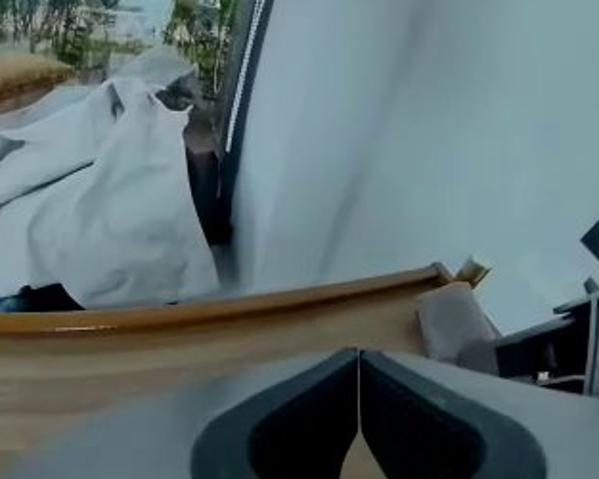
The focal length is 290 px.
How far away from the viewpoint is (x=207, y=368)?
170 millimetres

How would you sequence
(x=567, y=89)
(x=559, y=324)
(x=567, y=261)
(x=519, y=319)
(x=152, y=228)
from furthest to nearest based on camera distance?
(x=152, y=228) > (x=519, y=319) > (x=567, y=261) > (x=567, y=89) > (x=559, y=324)

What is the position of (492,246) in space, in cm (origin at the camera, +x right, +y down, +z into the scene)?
(17.8, 0.9, 23.0)

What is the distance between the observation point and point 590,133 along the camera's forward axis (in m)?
0.143

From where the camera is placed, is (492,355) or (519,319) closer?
(492,355)

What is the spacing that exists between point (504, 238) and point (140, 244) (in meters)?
0.377

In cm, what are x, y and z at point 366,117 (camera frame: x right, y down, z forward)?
(7.6, -14.3, 31.2)

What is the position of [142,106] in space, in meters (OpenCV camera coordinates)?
(-0.200, -0.160, 0.324)

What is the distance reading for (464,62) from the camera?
0.211m

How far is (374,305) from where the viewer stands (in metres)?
0.232

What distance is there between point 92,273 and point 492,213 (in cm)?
41.9

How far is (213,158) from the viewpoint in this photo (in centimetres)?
53.8

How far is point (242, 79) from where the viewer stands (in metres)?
0.455

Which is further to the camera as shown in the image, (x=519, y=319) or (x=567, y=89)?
(x=519, y=319)

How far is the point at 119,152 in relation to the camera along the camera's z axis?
0.304 meters

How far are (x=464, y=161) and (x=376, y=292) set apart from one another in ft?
0.488

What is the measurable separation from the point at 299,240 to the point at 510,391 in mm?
352

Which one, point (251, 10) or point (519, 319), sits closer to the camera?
point (519, 319)

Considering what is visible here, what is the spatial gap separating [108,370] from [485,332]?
25.2cm

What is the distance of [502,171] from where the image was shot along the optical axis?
0.209 m

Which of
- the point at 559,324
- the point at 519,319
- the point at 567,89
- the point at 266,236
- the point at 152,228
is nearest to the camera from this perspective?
the point at 559,324

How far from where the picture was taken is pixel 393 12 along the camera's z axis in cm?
23.5

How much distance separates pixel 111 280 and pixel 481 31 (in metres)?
0.461
